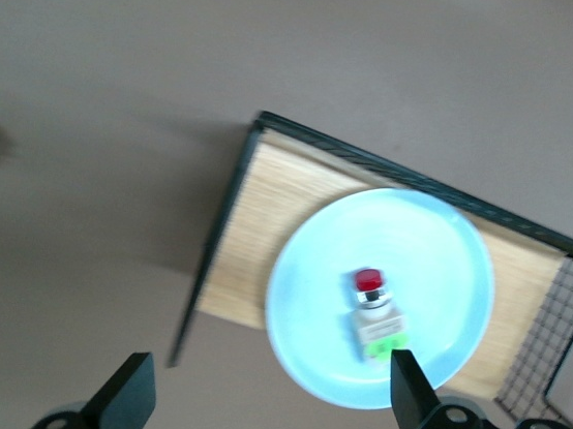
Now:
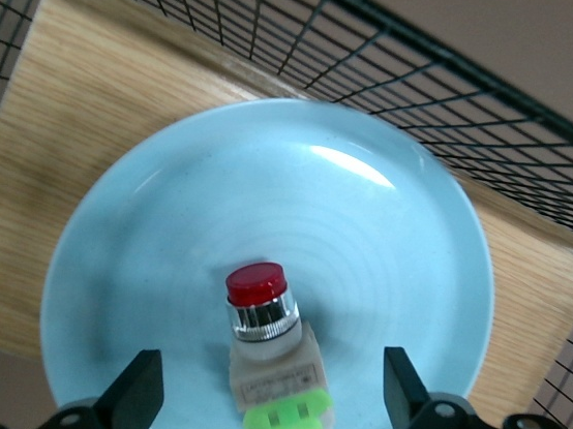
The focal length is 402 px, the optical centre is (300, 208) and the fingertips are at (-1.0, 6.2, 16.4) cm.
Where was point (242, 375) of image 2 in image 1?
[364, 326]
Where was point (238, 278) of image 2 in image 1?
[360, 277]
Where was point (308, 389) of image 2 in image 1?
[398, 332]
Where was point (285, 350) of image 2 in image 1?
[386, 312]
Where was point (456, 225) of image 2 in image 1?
[472, 247]
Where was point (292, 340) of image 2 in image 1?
[389, 307]
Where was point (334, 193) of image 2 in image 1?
[409, 232]
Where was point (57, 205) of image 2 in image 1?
[262, 245]
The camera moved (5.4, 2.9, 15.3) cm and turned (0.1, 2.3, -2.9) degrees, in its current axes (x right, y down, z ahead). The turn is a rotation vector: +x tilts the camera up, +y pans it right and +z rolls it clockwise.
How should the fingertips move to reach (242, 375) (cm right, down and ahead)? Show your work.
Same point in image 1: (364, 326)
Lens distortion: small
With the camera's turn undone = (364, 326) rotated by (-0.1, -2.3, 2.9) degrees = (342, 329)
Shift in x = 342 - 242 = 100 px
Pixels from centre = 342 - 300 = 42 px
Depth = (focal length × move right - pixels from centre × move ahead) / shift = (402 × 5.4 - 42 × 15.3) / 100 = (2170.8 - 642.6) / 100 = 1528.2 / 100 = 15.3 cm
Right of the camera = (x - centre x) × depth / focal length = (242 - 300) × 15.3 / 402 = -2.2 cm
Down from the camera = (y - centre y) × depth / focal length = (375 - 208) × 15.3 / 402 = 6.4 cm
From the fingertips = (right, down, depth) - fingertips = (-2.2, 6.4, 15.3) - (-1.0, 6.2, 16.4) = (-1.2, 0.2, -1.1) cm
Between the fingers? yes
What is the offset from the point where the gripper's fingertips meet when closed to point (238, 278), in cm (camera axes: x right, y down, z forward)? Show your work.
Same point in image 1: (360, 277)
Lens distortion: small
With the camera's turn undone = (360, 277) rotated by (-0.1, -2.3, 2.9) degrees = (340, 280)
Shift in x = 340 - 238 = 102 px
Pixels from centre = 340 - 300 = 40 px
Depth = (focal length × move right - pixels from centre × move ahead) / shift = (402 × 5.4 - 40 × 15.3) / 102 = (2170.8 - 612) / 102 = 1558.8 / 102 = 15.3 cm
Right of the camera = (x - centre x) × depth / focal length = (238 - 300) × 15.3 / 402 = -2.4 cm
Down from the camera = (y - centre y) × depth / focal length = (278 - 208) × 15.3 / 402 = 2.7 cm
From the fingertips = (right, down, depth) - fingertips = (-2.4, 2.7, 15.3) - (-1.0, 6.2, 16.4) = (-1.4, -3.5, -1.1) cm
Between the fingers? no
